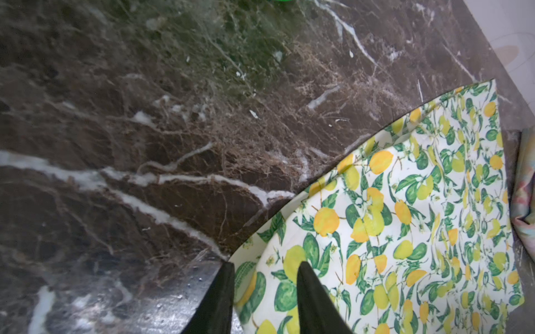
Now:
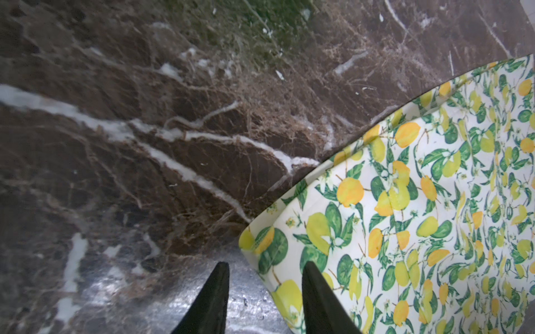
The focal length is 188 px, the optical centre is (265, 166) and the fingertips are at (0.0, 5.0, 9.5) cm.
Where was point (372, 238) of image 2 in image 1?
[350, 265]
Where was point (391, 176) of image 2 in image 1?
[365, 203]
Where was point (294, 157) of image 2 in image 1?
[270, 191]
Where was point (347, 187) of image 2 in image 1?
[322, 217]
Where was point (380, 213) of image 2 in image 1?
[356, 240]
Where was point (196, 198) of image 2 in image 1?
[170, 240]
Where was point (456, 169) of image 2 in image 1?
[429, 192]
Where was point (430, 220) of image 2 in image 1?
[405, 243]
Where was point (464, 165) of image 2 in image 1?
[437, 187]
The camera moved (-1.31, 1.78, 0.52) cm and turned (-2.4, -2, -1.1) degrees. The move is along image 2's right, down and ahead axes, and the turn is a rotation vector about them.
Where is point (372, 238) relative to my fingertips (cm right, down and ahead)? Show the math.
Match in image 1: (350, 265)
Lens distortion: small, but non-square pixels can throw off triangulation
Depth by eye: about 15.7 cm
Right of the camera: about 9.0 cm
Down from the camera: about 5.7 cm
Offset = (right, down, depth) - fingertips = (9.0, 5.7, 15.7) - (0.0, 5.0, 9.5) = (9.0, 0.7, 6.2) cm
Between the fingers? no
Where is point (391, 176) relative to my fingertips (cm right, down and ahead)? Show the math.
Match in image 1: (365, 203)
Lens distortion: small, but non-square pixels can throw off triangulation
Depth by eye: about 16.2 cm
Right of the camera: about 11.0 cm
Down from the camera: about 0.8 cm
Offset = (right, down, depth) - fingertips = (11.0, 0.8, 16.2) - (0.0, 5.0, 9.5) = (11.0, -4.2, 6.7) cm
Between the fingers? no
